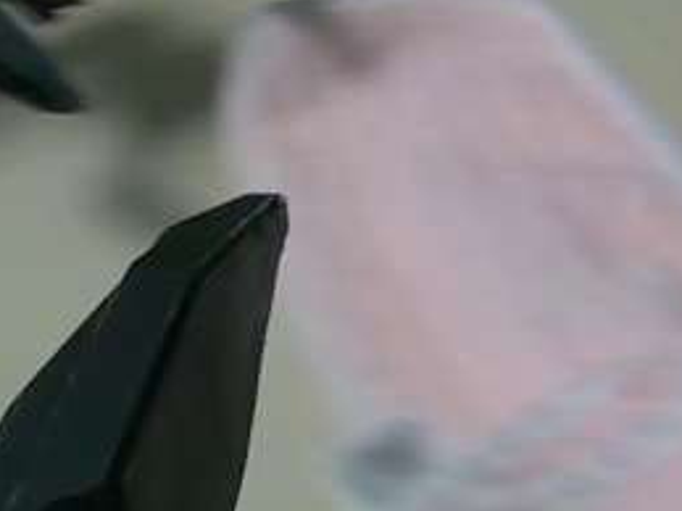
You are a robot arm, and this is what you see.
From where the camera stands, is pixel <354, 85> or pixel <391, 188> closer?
pixel <391, 188>
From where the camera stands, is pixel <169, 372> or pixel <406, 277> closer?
pixel <169, 372>
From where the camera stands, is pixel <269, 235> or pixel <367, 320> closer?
pixel <269, 235>
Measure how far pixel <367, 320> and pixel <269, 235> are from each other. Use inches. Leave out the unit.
6.0
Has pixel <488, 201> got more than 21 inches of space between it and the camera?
No.
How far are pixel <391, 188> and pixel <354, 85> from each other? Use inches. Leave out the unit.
2.6
